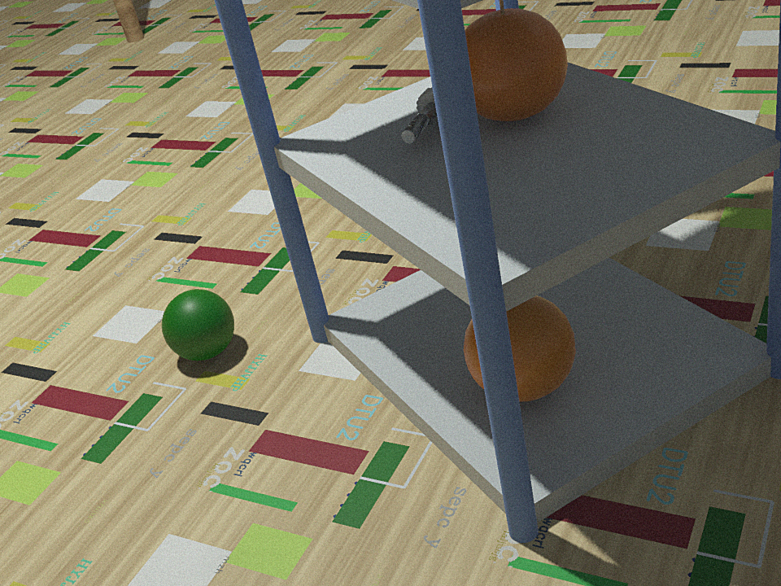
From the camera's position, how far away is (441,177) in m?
0.57

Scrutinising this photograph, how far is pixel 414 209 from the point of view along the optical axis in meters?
0.55

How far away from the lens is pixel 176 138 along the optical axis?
1162 millimetres

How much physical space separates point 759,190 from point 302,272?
1.323ft

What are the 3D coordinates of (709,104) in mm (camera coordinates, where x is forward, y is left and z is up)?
(968, -325, 192)

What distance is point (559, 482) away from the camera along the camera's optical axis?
22.06 inches

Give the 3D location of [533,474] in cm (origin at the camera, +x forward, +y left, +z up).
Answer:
(56.9, -8.6, -10.9)

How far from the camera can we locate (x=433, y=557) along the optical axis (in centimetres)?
55.2

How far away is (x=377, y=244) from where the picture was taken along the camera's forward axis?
860 mm

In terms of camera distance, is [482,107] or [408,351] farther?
[408,351]

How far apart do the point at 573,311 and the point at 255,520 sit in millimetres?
272

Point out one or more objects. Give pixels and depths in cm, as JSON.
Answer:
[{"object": "ball", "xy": [198, 325], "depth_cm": 72.5}]

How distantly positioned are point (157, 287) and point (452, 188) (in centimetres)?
50.8

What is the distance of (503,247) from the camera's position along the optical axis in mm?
494

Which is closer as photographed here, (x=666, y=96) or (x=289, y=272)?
(x=666, y=96)

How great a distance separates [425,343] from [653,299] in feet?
0.55

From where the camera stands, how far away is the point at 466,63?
39.3 centimetres

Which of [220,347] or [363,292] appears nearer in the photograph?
[220,347]
